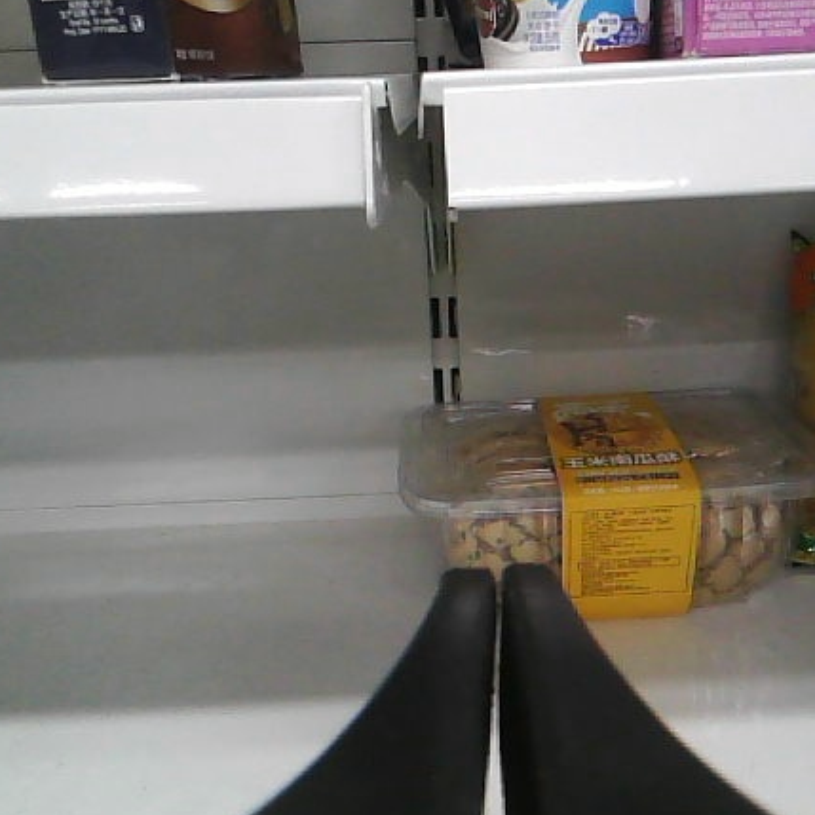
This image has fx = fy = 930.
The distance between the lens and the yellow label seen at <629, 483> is 49.1 cm.
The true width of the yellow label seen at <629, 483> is 7.2 cm.
